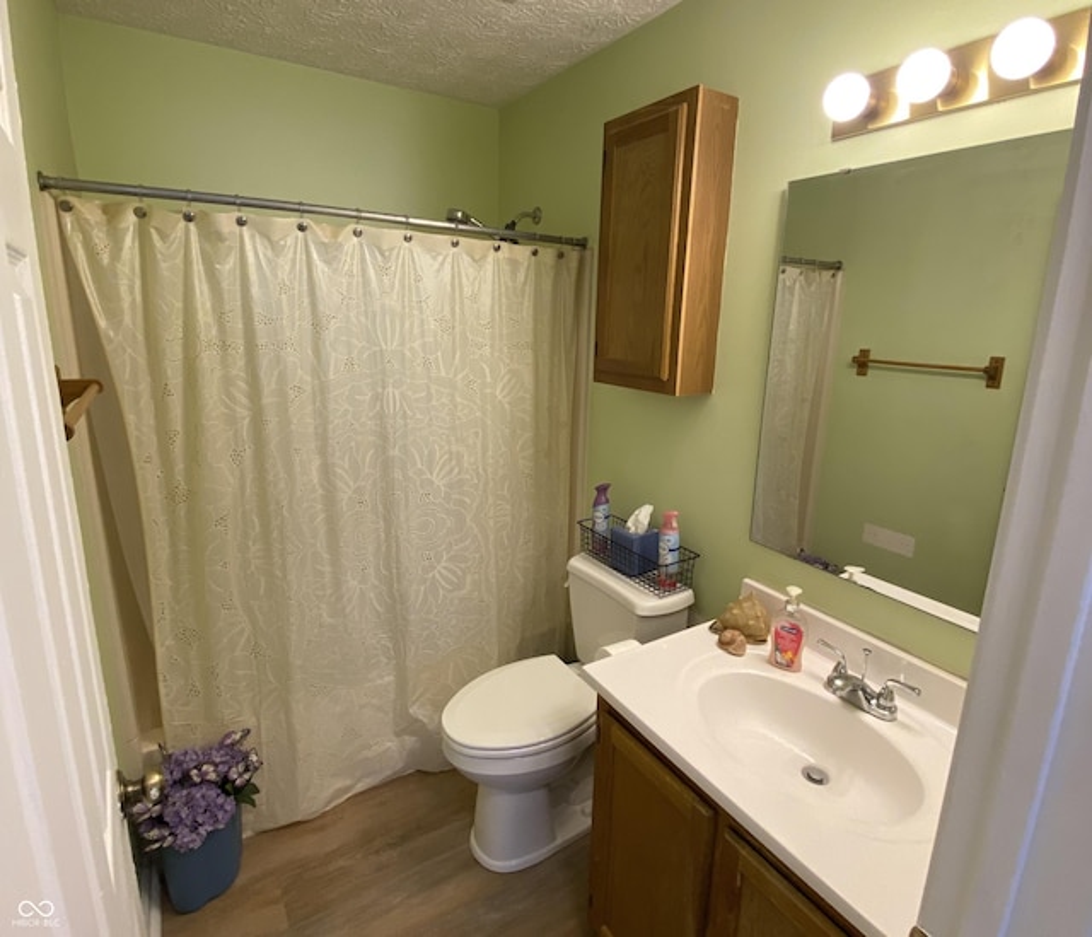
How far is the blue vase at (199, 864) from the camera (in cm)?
163.0
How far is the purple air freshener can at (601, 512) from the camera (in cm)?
193.5
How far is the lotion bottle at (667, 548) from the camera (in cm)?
175.0
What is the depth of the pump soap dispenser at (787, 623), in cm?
137.7
